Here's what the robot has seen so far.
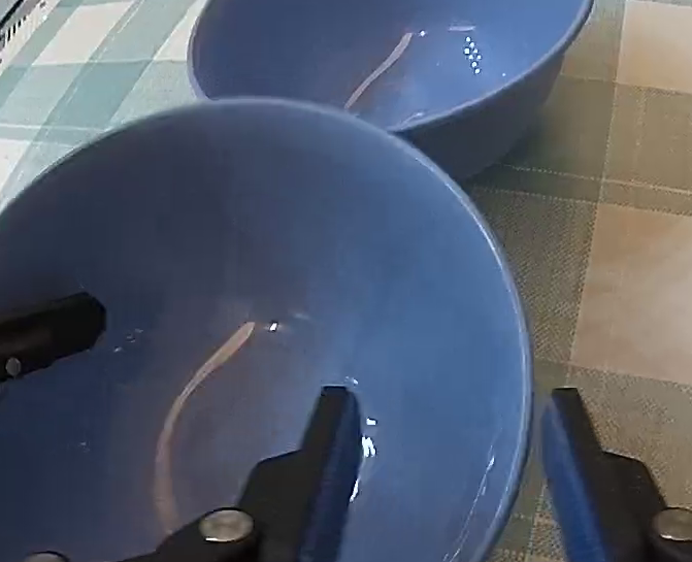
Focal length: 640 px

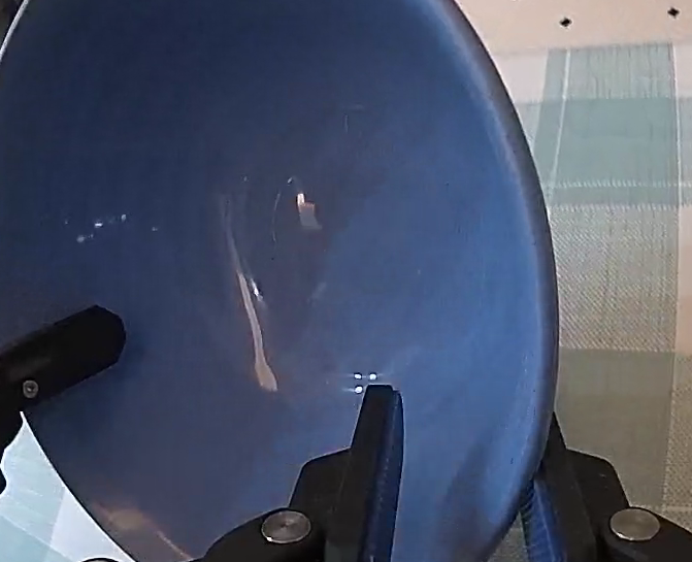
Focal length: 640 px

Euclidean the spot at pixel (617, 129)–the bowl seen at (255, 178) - 22.2 cm
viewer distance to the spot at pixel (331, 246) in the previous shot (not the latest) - 21.4 cm
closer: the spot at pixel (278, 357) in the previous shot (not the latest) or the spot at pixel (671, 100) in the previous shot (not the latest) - the spot at pixel (278, 357) in the previous shot (not the latest)
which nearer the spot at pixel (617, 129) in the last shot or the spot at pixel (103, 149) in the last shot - the spot at pixel (103, 149) in the last shot
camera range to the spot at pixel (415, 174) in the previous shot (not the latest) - 18.0 cm
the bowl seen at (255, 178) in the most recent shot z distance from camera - 19.1 cm
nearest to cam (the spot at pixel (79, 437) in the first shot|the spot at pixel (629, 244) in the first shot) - the spot at pixel (79, 437) in the first shot
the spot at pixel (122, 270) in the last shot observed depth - 19.7 cm
